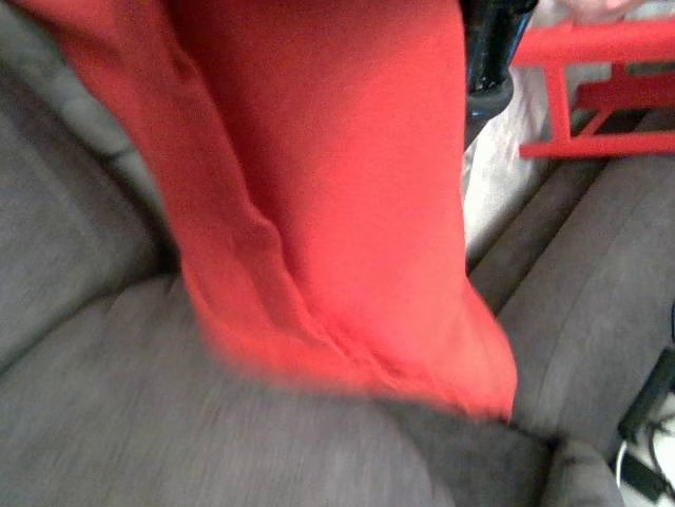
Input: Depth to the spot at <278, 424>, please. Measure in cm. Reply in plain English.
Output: The distance from the camera to the spot at <278, 424> is 17.6 centimeters.
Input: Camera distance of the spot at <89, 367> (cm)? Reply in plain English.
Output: The distance from the camera to the spot at <89, 367> is 17.4 centimeters.
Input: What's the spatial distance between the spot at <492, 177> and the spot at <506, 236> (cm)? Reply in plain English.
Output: The vector from the spot at <492, 177> to the spot at <506, 236> has a length of 17.4 centimeters.
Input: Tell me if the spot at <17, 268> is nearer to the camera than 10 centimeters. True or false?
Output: False.
